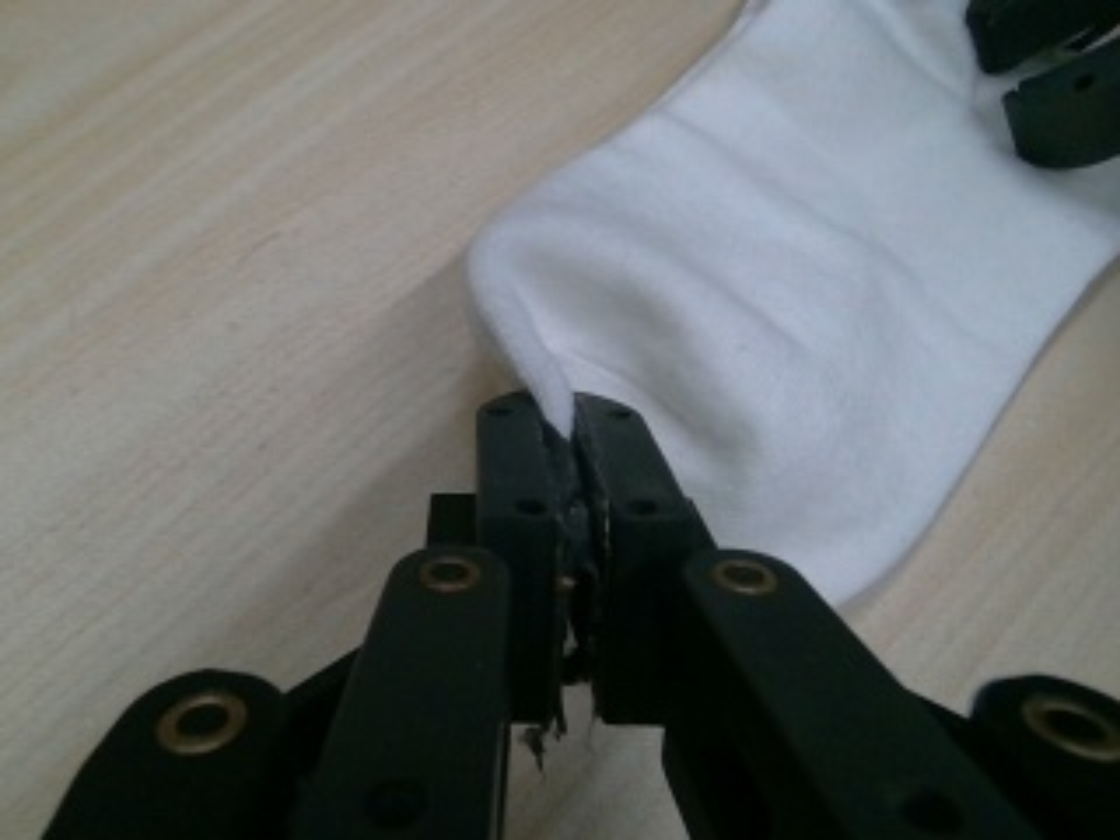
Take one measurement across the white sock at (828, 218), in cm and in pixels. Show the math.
Actual span ≈ 8.3 cm
Endpoints: (673, 90), (1021, 377)
Apparent span = √((1021 − 673)² + (377 − 90)²) = 451 px
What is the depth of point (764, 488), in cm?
10.2
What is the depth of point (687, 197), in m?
0.13
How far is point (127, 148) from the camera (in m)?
0.13
